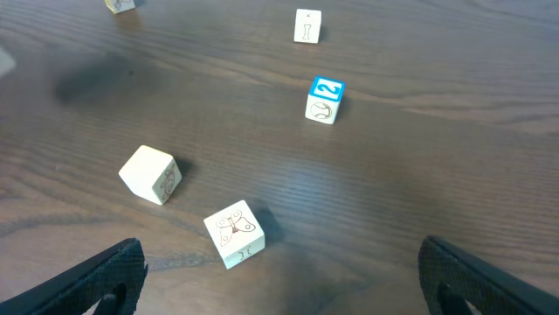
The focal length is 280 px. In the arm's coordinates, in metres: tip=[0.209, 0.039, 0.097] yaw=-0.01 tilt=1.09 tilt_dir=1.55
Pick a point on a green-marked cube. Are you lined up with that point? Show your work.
Green-marked cube: at (234, 232)
Going straight down, the gripper lands at: (274, 314)
Offset right in the image ≈ -0.026 m
Offset up in the image ≈ 0.043 m
Image right, in the arm's axes = (cos(yaw), sin(yaw)) = (cos(-0.01), sin(-0.01)) = (1.000, -0.010)
Image up, in the arm's axes = (-sin(yaw), cos(yaw)) = (0.010, 1.000)
Move = offset right * image right + offset up * image up = -0.026 * (1.000, -0.010) + 0.043 * (0.010, 1.000) = (-0.026, 0.043) m
Goal = tip + move = (0.209, 0.039) + (-0.026, 0.043) = (0.183, 0.082) m
Distance to move = sqrt((-0.026)^2 + 0.043^2) = 0.050 m
Lined up (within 0.02 m)? 0.050 >= 0.02, so no
